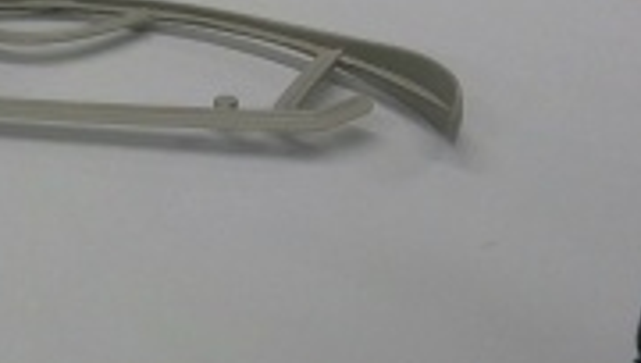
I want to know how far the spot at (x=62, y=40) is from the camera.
Roughly 371 millimeters
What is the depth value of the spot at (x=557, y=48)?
Roughly 366 millimeters
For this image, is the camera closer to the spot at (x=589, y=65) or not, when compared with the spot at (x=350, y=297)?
No
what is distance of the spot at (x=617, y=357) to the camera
Roughly 245 millimeters
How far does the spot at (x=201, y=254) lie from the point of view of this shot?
Roughly 273 millimeters
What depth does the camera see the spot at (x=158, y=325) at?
Roughly 250 millimeters
